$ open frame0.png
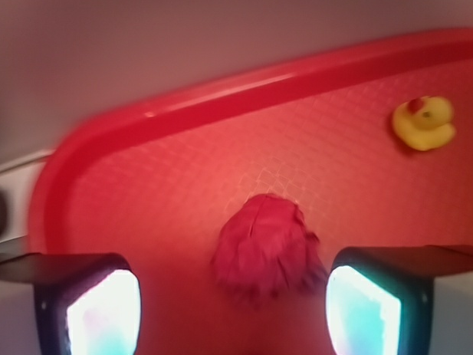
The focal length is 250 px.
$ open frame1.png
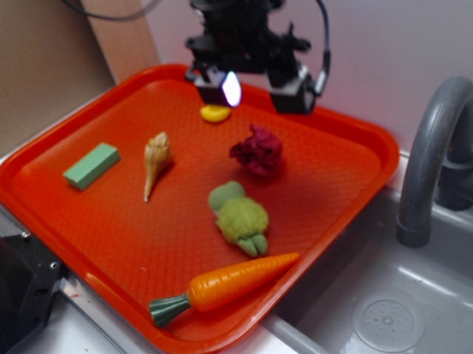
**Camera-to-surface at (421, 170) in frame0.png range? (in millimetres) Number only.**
153

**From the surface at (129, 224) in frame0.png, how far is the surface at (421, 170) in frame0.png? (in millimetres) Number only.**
180

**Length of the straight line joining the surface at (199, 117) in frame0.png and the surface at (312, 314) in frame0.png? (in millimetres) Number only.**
132

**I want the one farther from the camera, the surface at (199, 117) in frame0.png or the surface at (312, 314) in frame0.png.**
surface at (199, 117) in frame0.png

